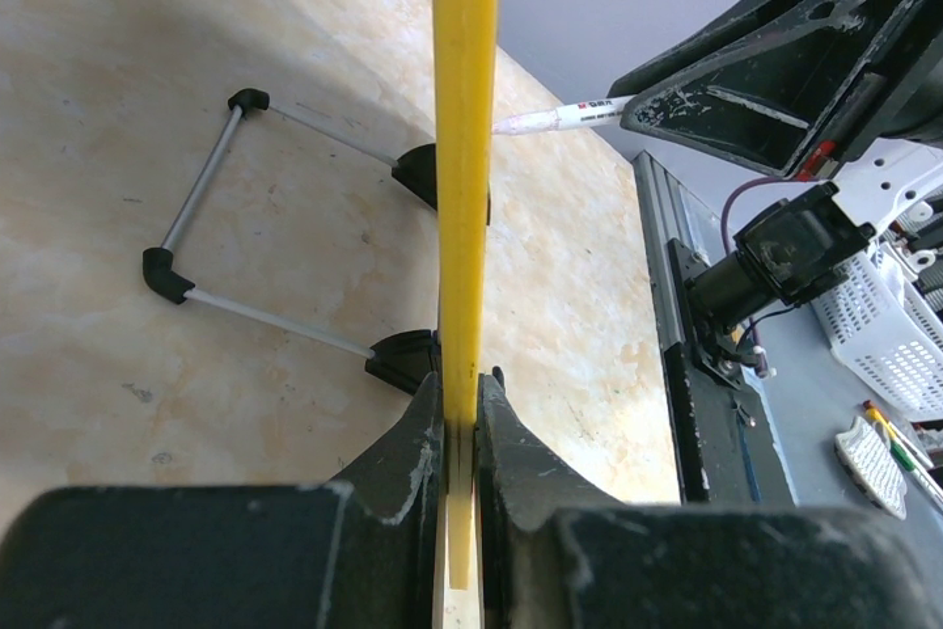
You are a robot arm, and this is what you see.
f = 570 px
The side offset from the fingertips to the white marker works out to 57mm right.
